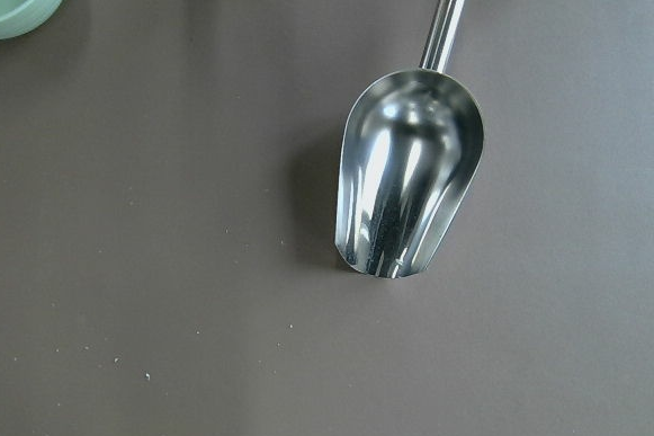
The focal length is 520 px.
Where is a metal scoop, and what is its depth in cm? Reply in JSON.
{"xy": [414, 128], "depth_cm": 37.5}
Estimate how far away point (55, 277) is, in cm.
39.8
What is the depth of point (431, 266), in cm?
39.1
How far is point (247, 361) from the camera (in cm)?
38.8
